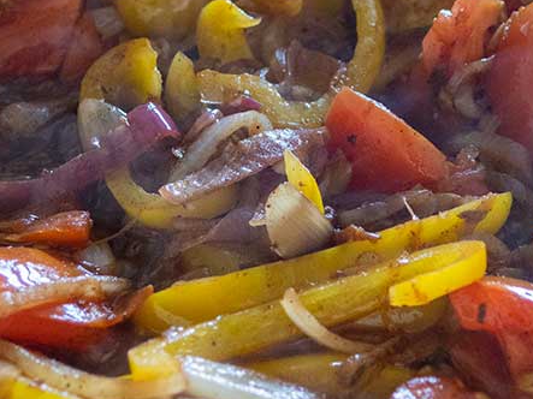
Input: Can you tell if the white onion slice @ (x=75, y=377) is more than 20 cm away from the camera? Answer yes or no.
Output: Yes.
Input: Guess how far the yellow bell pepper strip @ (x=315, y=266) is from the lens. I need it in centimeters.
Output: Measured from the camera, the yellow bell pepper strip @ (x=315, y=266) is 39.8 cm away.
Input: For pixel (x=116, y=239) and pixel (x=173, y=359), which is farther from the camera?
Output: Of pixel (x=116, y=239) and pixel (x=173, y=359), the one farther from the camera is pixel (x=116, y=239).
